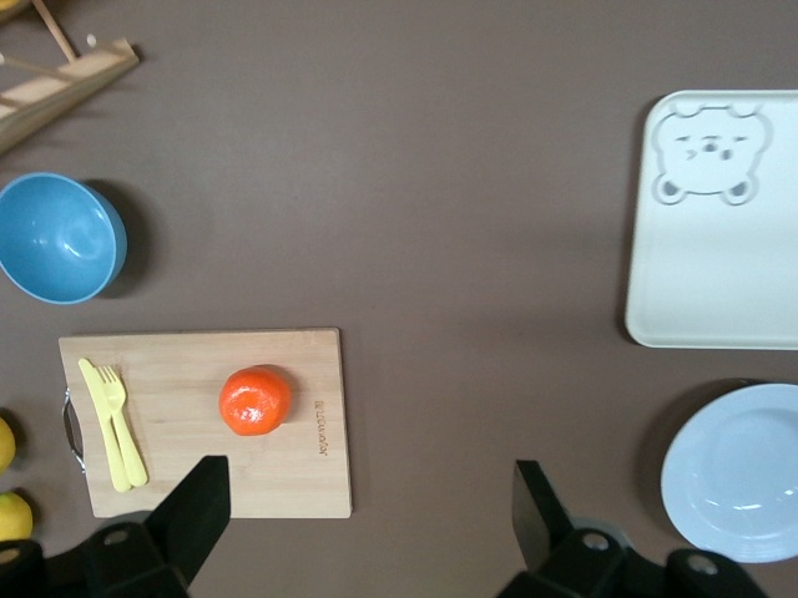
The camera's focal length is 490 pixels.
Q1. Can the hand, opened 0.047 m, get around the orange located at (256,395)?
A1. Nope.

